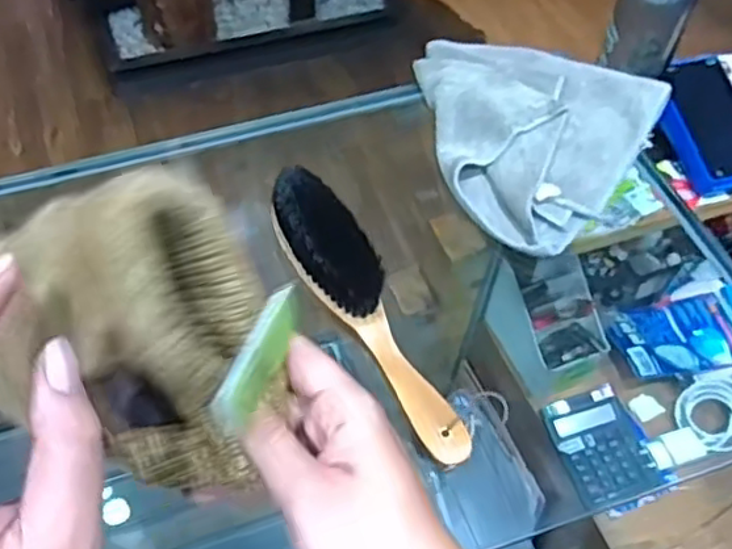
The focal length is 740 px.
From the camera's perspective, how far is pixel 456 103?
2.024ft

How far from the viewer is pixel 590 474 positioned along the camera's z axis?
0.886m

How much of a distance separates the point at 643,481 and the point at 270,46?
2.283 meters

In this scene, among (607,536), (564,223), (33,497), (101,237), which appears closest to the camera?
(33,497)

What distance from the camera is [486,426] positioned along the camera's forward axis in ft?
3.416

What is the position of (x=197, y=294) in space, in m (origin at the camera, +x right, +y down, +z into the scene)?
(-0.078, 0.011, 0.338)

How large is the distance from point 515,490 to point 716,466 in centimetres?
24.8

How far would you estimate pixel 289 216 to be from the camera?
525 mm

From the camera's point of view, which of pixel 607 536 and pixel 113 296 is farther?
pixel 607 536

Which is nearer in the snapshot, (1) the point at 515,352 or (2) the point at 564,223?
(2) the point at 564,223

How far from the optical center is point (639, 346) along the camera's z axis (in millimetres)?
973

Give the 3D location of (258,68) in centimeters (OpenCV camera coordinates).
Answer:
(-39.1, -70.6, 275.5)

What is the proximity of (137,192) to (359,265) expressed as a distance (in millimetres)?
230

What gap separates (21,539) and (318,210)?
1.094 feet

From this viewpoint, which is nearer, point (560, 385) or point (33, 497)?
point (33, 497)

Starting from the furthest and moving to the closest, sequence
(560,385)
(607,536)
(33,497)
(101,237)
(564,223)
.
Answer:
(560,385) → (607,536) → (564,223) → (101,237) → (33,497)

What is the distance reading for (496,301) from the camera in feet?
3.233

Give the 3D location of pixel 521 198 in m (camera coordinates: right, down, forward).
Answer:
(0.115, -0.052, 0.577)

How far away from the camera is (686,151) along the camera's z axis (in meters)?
0.857

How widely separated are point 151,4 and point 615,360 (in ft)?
6.785

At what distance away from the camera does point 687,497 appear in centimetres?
89.1

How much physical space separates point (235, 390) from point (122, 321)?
0.189 ft

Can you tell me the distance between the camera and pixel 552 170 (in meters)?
0.603
